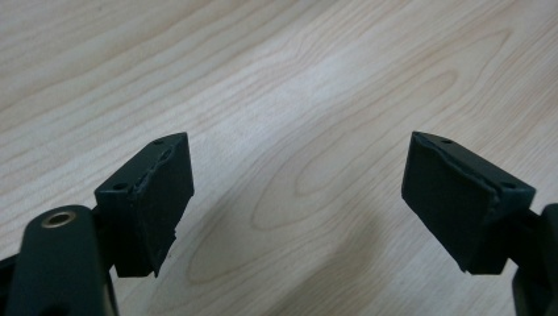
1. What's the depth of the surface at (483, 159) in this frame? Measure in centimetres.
8.0 centimetres
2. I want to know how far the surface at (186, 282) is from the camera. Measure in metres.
0.114 metres
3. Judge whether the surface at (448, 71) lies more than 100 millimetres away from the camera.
yes
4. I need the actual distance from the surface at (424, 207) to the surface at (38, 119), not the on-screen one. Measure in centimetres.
17.3 centimetres
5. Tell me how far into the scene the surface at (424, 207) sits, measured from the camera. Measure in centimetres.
9.3 centimetres
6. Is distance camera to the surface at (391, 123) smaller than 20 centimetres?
yes
